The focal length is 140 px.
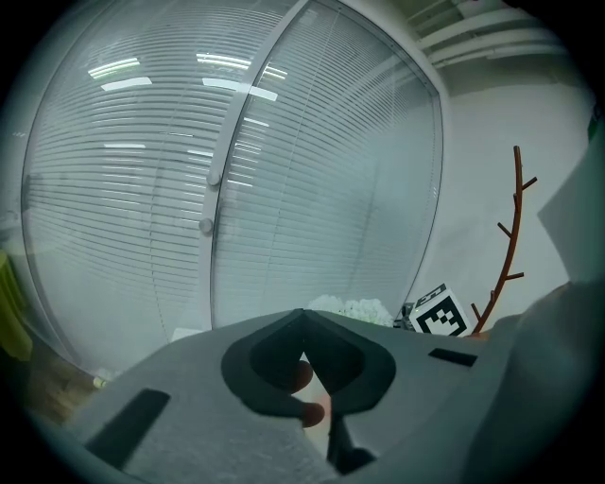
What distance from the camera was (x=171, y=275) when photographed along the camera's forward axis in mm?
299

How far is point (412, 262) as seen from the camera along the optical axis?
28.28 inches

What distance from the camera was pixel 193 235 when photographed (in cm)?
30.2

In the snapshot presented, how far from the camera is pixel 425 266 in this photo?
2.432ft

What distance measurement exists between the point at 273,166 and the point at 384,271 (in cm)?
64.1

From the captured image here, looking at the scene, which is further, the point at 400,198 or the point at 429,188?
the point at 429,188

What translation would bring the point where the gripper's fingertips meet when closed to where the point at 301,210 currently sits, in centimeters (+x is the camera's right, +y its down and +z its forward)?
(-1.4, -13.8, 28.8)

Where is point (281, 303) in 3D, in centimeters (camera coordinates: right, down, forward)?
(-7.5, 21.6, 45.5)

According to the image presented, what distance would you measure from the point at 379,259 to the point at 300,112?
618mm

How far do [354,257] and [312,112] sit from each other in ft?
1.662

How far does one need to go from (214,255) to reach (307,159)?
36.4 centimetres

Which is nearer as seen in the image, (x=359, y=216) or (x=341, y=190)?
(x=341, y=190)

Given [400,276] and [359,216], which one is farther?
[400,276]

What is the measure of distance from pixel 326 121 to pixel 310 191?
0.226m

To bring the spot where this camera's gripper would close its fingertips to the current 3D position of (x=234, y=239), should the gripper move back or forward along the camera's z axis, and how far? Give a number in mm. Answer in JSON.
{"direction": "forward", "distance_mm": 241}

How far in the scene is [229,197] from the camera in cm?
32.0

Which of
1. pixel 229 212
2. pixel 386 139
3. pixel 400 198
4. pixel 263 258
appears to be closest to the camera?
pixel 229 212

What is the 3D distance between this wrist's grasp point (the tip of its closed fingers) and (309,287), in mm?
387

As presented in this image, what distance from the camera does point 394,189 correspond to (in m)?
0.518

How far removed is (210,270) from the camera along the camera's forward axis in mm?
337

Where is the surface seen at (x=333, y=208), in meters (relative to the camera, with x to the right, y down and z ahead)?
(0.093, -0.099, 0.435)

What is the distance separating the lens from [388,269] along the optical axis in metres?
0.634

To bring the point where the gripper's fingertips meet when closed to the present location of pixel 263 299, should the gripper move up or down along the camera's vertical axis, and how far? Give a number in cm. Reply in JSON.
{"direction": "down", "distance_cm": 13.4}

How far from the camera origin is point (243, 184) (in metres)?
0.325

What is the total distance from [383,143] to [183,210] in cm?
68.5

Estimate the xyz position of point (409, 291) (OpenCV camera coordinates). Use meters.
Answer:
(0.714, 0.347, 0.799)

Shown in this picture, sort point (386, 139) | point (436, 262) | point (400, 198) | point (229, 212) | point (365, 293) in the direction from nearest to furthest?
1. point (229, 212)
2. point (386, 139)
3. point (400, 198)
4. point (365, 293)
5. point (436, 262)
